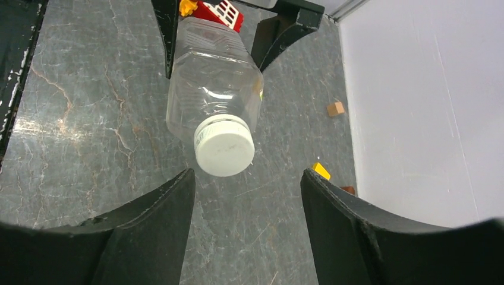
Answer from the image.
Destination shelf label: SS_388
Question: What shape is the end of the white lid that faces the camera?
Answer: The end of the white lid is round.

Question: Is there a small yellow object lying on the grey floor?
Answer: Yes, a small yellow object is lying on the floor.

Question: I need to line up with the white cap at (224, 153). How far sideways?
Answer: left 15mm

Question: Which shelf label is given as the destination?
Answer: Shelf label SS_388

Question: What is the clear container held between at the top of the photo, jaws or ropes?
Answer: Jaws

